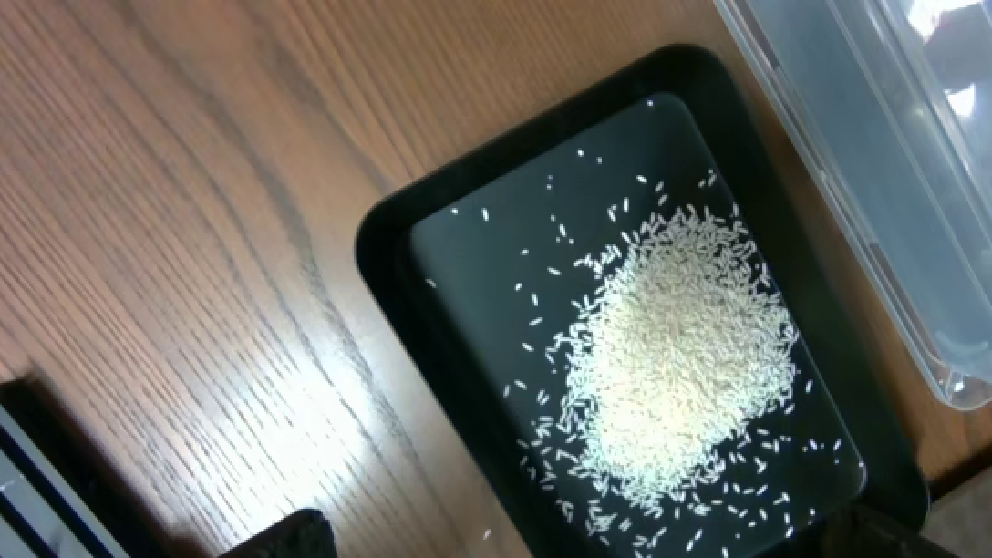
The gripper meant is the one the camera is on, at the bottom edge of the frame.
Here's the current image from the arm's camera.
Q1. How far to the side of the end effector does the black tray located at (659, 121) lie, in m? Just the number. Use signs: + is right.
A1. 0.042

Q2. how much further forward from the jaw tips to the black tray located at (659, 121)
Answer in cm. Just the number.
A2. 24.5

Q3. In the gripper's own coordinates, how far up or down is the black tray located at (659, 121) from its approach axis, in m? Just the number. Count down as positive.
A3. -0.035

